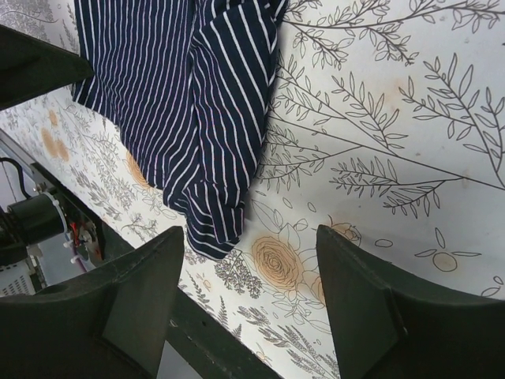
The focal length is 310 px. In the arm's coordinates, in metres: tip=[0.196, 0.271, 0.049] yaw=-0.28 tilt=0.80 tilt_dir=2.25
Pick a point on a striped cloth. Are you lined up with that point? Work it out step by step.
Striped cloth: at (185, 67)
Where the gripper would land if lowered straight down: (291, 206)
Offset right in the picture ≈ -0.067 m
Offset up in the picture ≈ 0.071 m
Picture right, in the arm's axes = (cos(yaw), sin(yaw)) = (cos(-0.28), sin(-0.28)) = (0.961, -0.276)
Picture up, in the arm's axes = (-sin(yaw), cos(yaw)) = (0.276, 0.961)
Move = offset right · picture right + offset up · picture up = -0.067 · (0.961, -0.276) + 0.071 · (0.276, 0.961) = (-0.045, 0.087) m
Goal = tip + move = (0.196, 0.271) + (-0.045, 0.087) = (0.151, 0.358) m
Length of the move = √((-0.045)² + 0.087²) = 0.098 m
Lined up (within 0.02 m)? 0.098 ≥ 0.02, so no
